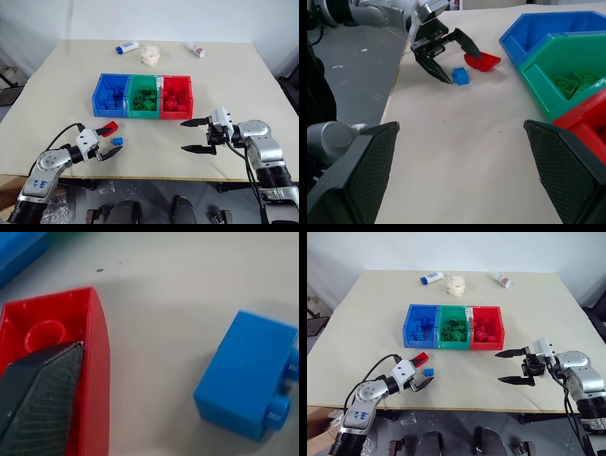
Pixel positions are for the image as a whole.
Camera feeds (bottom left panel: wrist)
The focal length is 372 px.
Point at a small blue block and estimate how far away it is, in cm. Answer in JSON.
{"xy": [248, 373], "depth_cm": 10.5}
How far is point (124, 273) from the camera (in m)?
0.157
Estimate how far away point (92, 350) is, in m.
0.107
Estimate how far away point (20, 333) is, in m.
0.127
